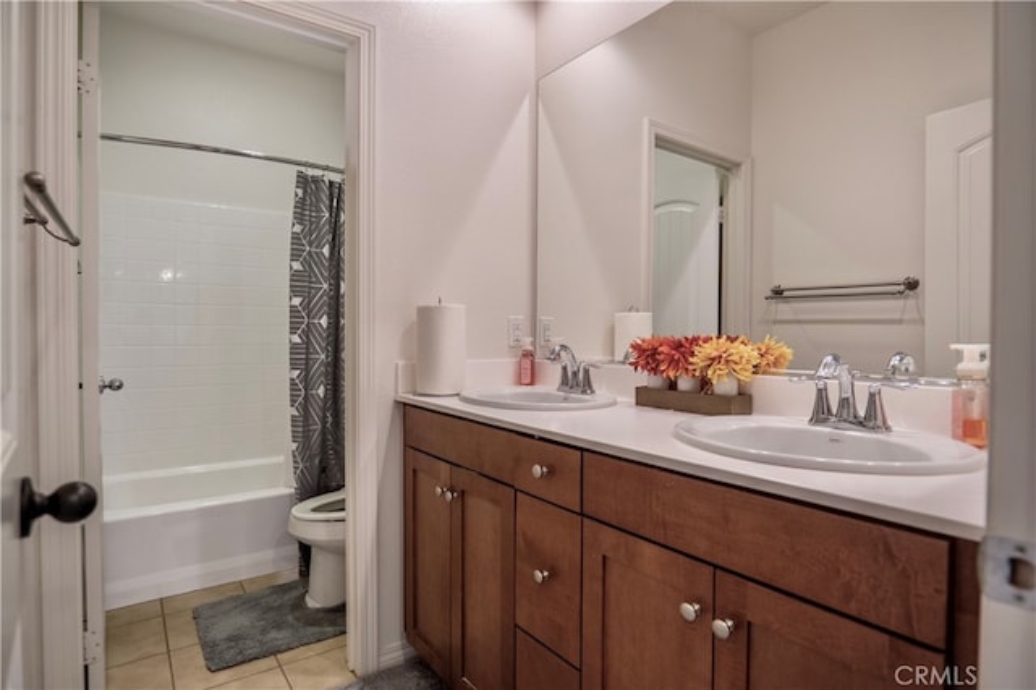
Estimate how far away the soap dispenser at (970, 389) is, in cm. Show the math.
Endpoints: (970, 343), (970, 445)
True size ≈ 18.5 cm
Size in pixels = 445 - 343 = 102 px
Focal length ≈ 560 px
Distance = focal length · true size / size in pixels = 560 · 18.5 / 102 = 101.6 cm
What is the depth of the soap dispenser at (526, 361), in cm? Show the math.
Endpoints: (526, 336), (526, 386)
True size ≈ 18.4 cm
Size in pixels = 386 - 336 = 50 px
Distance = focal length · true size / size in pixels = 560 · 18.4 / 50 = 206.1 cm
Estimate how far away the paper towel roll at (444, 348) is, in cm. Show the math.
Endpoints: (441, 301), (438, 396)
True size ≈ 29.7 cm
Size in pixels = √((441 - 438)² + (396 - 301)²) = 95 px
Distance = focal length · true size / size in pixels = 560 · 29.7 / 95 = 175.1 cm
